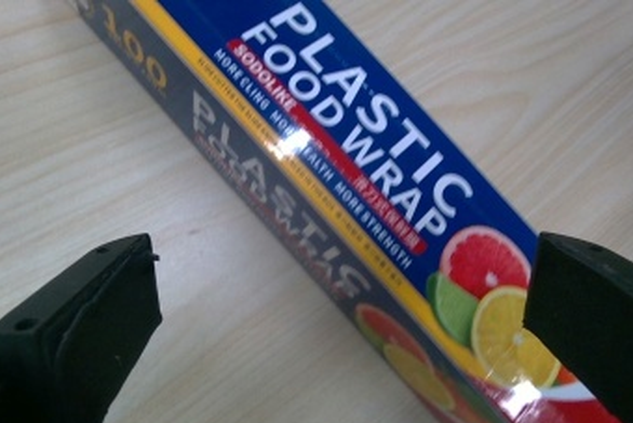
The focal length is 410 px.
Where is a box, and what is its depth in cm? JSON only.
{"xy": [343, 166], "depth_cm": 11.7}
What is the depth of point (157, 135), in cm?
16.0
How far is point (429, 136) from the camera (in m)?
0.126
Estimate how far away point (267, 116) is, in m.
0.116
